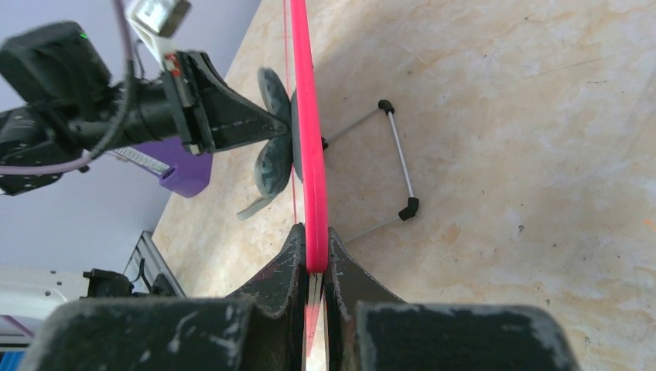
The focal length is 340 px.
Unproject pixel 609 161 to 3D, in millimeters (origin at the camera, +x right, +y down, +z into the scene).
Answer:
(202, -19, 237)

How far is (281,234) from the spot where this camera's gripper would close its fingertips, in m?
0.323

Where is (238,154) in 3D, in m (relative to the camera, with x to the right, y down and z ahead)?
(-0.167, -0.061, 0.625)

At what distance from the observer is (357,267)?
9.7 cm

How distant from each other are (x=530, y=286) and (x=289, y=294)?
0.235 m

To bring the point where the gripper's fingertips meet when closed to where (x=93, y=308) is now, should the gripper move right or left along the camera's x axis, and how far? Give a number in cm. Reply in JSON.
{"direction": "left", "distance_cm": 2.0}

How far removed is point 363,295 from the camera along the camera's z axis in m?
0.077

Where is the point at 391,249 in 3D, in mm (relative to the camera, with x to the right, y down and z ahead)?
(64, 62, 336)

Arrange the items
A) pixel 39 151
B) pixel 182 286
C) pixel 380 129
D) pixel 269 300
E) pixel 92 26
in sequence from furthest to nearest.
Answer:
pixel 92 26 > pixel 182 286 > pixel 380 129 > pixel 39 151 > pixel 269 300

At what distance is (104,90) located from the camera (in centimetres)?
31.3

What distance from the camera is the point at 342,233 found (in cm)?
38.8

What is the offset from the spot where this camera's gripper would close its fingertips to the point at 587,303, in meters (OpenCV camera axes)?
(0.177, 0.057, 0.071)

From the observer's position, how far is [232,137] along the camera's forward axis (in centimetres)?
35.0

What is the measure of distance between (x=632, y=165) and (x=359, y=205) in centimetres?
23.6

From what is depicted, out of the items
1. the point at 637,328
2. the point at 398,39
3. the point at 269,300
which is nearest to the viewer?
the point at 269,300

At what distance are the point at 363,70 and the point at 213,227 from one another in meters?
0.373

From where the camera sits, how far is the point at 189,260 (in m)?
0.625

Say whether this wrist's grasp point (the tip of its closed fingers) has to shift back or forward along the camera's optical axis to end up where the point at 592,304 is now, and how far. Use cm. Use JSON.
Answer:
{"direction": "forward", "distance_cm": 6.9}

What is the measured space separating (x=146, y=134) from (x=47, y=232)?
0.584 m

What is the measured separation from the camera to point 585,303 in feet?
0.723

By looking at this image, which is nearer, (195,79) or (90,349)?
(90,349)

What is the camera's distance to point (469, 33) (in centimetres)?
35.6

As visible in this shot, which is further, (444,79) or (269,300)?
(444,79)

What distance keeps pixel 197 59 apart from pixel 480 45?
285 millimetres

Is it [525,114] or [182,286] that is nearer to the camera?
[525,114]

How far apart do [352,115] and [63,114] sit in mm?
312

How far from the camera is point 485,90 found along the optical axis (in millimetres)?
322
